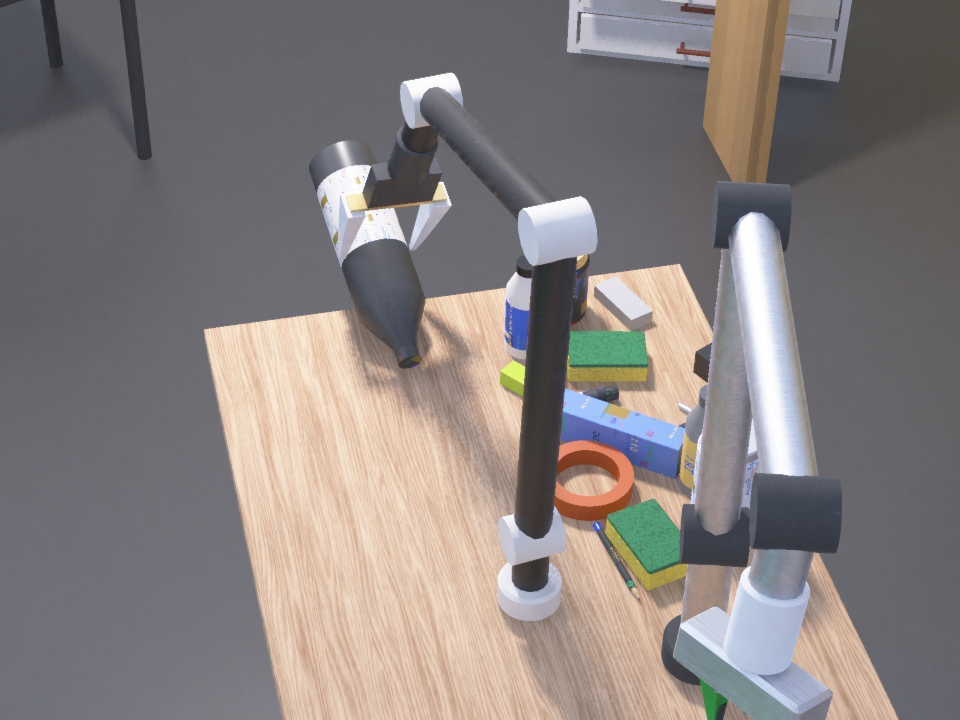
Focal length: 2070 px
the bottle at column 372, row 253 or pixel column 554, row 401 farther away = the bottle at column 372, row 253
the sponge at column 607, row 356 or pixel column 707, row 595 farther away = the sponge at column 607, row 356
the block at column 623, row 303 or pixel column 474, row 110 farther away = pixel column 474, row 110
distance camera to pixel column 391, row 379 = 2.55 m
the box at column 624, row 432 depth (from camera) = 2.42 m
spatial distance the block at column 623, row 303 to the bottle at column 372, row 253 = 0.33 m
